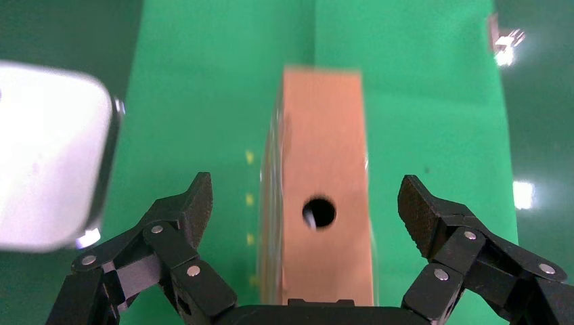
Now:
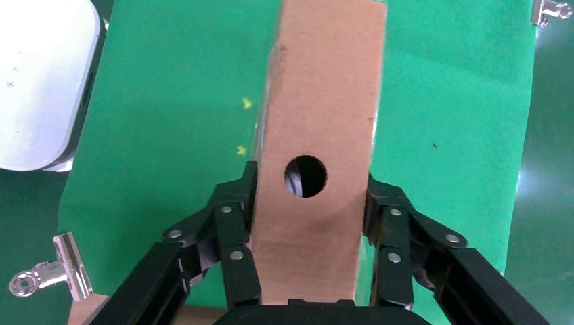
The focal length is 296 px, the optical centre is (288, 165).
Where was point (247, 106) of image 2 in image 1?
[250, 158]
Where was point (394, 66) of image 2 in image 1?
[377, 105]
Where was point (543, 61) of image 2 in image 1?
[508, 83]
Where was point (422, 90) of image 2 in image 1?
[405, 122]
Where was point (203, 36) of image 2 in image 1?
[206, 103]
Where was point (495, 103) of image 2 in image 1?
[474, 125]
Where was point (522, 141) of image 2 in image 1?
[507, 155]
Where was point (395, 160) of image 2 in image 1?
[392, 188]
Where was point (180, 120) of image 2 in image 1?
[192, 177]
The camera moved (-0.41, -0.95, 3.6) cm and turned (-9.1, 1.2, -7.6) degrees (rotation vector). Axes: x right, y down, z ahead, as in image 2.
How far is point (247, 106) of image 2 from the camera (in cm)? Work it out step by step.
Match in image 1: (250, 158)
Lens distortion: small
Corrected for the turn = (250, 158) rotated by (9.1, -1.2, 7.6) degrees = (247, 105)
Disparity in y = 105 - 106 = -1 px, too small to triangulate
Estimated depth: about 39.1 cm
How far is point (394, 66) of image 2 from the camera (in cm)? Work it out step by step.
Match in image 1: (377, 105)
Lens distortion: small
Corrected for the turn = (377, 105) rotated by (9.1, -1.2, 7.6) degrees = (385, 67)
Disparity in x = 385 - 394 = -9 px, too small to triangulate
Estimated depth: about 43.3 cm
